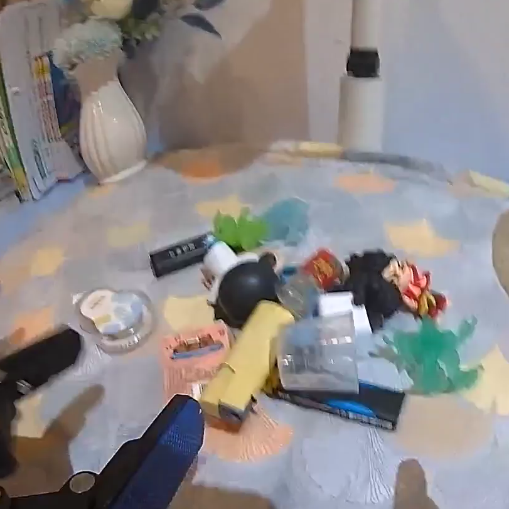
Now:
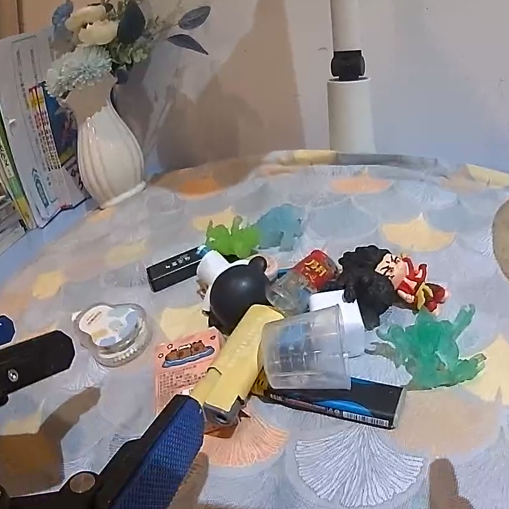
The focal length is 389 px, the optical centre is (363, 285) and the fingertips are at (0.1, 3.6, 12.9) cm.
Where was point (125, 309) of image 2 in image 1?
[129, 295]
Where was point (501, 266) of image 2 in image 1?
[500, 278]
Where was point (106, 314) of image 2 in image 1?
[109, 300]
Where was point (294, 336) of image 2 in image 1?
[307, 339]
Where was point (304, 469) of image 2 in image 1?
[311, 465]
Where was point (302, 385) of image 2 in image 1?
[312, 386]
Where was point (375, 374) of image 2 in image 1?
[379, 377]
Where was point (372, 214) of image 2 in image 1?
[377, 215]
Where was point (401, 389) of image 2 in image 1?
[404, 393]
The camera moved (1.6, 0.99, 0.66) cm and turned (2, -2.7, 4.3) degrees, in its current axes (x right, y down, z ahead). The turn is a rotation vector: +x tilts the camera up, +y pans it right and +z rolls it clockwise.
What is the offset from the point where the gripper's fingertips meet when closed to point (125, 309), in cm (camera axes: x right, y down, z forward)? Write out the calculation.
Match in image 1: (129, 295)
Lens distortion: too large to triangulate
Depth: about 22.9 cm
Right of the camera: about -16.3 cm
Down from the camera: about 1.6 cm
From the fingertips = (right, down, depth) - fingertips = (-16.3, 1.6, 22.9) - (0.1, 3.6, 12.9) = (-16.4, -2.0, 10.0) cm
Between the fingers? no
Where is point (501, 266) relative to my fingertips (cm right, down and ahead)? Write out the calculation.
Match in image 1: (500, 278)
Lens distortion: small
With the camera's turn undone = (500, 278) rotated by (-2, 2.7, -4.3) degrees = (520, 280)
Disparity in x = 520 - 501 = 19 px
Pixels from centre = 520 - 363 = 157 px
Depth = (focal length * move right - pixels from centre * move ahead) / disparity = (389 * 1.6 - 157 * 0.66) / 19 = (622.4 - 103.62) / 19 = 518.78 / 19 = 27.3 cm
Right of the camera: about 10.2 cm
Down from the camera: about -1.4 cm
From the fingertips = (right, down, depth) - fingertips = (10.2, -1.4, 27.3) - (0.1, 3.6, 12.9) = (10.1, -5.0, 14.4) cm
Between the fingers? no
